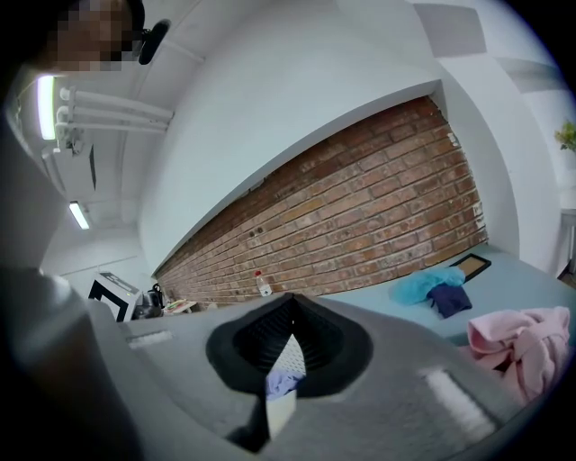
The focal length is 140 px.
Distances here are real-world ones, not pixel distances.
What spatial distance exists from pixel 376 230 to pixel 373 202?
118 millimetres

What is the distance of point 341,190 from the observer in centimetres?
54.4

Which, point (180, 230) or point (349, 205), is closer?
point (349, 205)

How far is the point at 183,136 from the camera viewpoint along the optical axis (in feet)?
2.759

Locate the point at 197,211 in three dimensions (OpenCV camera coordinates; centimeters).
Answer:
(-62.6, -10.4, 80.5)

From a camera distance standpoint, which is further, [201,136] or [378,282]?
[201,136]

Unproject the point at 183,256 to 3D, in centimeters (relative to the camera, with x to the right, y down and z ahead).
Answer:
(-127.5, 35.0, 134.6)

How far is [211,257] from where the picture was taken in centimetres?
103.3

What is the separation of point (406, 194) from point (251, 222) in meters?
0.773

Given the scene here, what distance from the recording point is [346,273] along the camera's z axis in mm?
579

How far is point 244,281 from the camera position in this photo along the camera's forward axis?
0.889 meters

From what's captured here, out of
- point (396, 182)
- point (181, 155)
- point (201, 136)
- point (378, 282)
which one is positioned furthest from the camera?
point (181, 155)

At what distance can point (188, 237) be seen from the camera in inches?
40.73

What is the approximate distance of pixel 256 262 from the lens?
31.87 inches

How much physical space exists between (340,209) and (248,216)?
513 millimetres

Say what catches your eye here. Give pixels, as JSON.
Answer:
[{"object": "lilac cloth", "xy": [281, 383]}]

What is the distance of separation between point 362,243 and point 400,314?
30.5 centimetres

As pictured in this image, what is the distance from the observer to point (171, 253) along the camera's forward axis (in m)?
1.291
